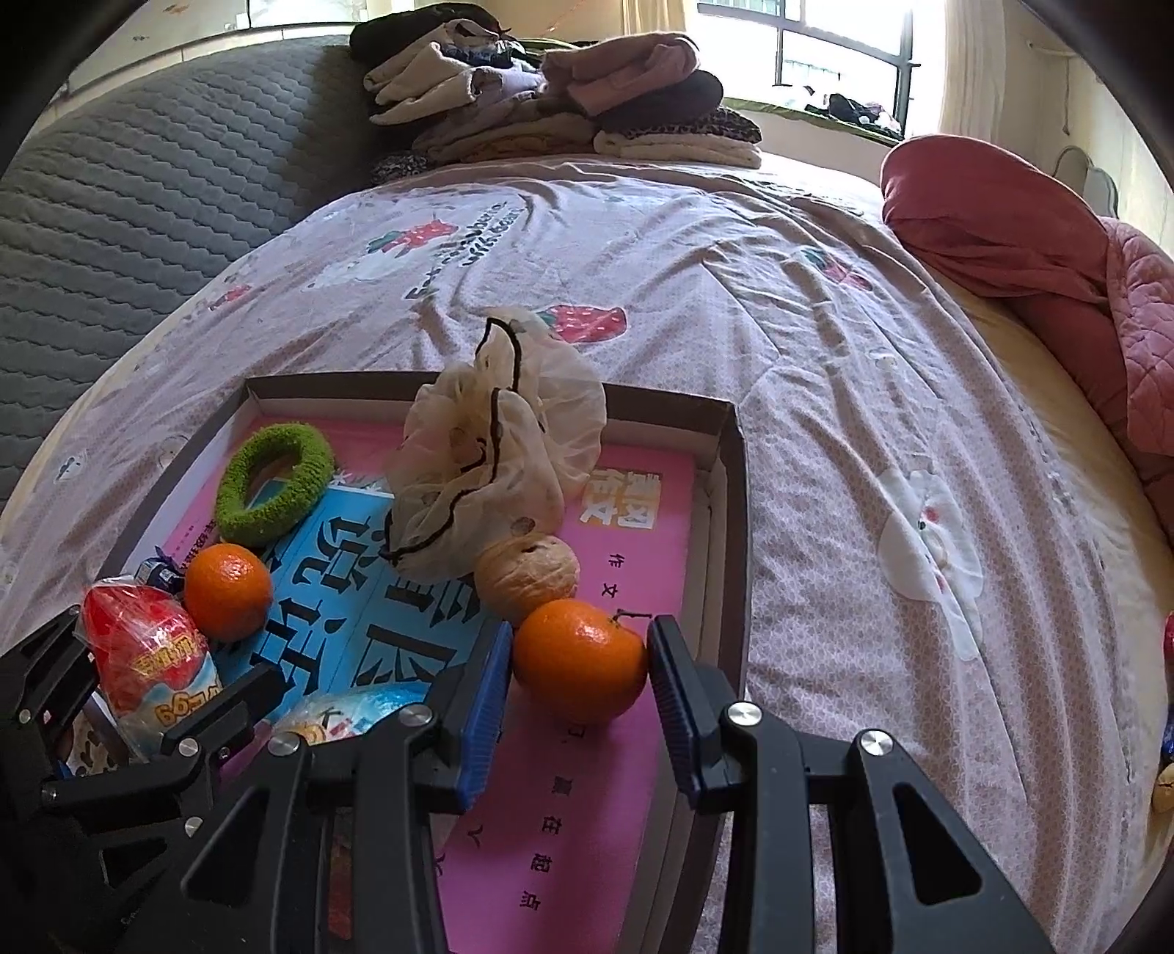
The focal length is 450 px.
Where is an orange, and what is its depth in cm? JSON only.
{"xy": [577, 660], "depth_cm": 10.2}
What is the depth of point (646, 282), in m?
0.311
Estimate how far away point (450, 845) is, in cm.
10.4
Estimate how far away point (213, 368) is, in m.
0.296
